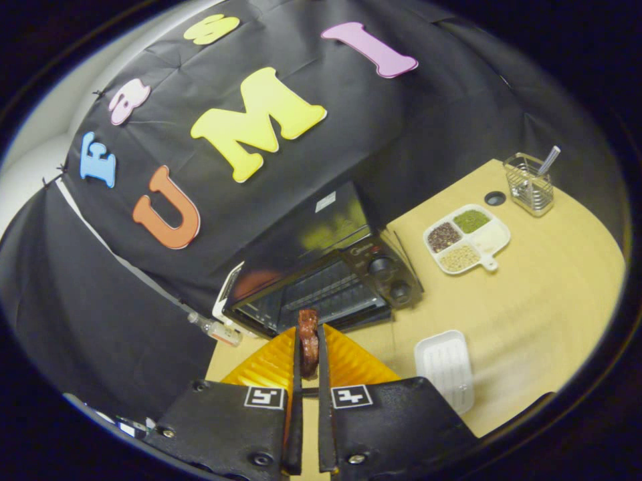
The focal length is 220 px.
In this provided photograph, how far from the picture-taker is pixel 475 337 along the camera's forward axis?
0.220m

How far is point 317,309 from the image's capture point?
456 millimetres

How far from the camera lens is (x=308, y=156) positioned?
58.6 centimetres

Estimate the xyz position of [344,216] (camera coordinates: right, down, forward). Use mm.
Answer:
(39, -44, 346)

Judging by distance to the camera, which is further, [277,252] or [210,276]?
[210,276]

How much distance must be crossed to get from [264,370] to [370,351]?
32.5cm

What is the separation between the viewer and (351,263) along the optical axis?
0.946 ft

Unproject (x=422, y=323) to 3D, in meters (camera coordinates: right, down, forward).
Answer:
(0.178, 0.163, 0.316)

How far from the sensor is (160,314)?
0.737 m

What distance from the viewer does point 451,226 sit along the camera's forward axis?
41.8cm

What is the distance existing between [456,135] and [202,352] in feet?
4.726

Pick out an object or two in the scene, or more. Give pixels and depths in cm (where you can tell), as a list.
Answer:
- orange ribbed plate [346, 365]: 8.8 cm
- wooden table [531, 314]
- black toaster oven [324, 283]: 51.3 cm
- white divided dish [469, 237]: 36.0 cm
- small bottle [215, 329]: 55.9 cm
- white ribbed tray [446, 367]: 20.6 cm

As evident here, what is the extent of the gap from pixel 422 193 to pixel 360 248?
1.627ft

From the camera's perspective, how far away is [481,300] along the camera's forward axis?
0.860 ft

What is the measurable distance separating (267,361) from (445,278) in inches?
14.73

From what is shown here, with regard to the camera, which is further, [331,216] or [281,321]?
[281,321]

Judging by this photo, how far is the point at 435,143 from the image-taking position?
1.766 ft

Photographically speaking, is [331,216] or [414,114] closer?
[331,216]
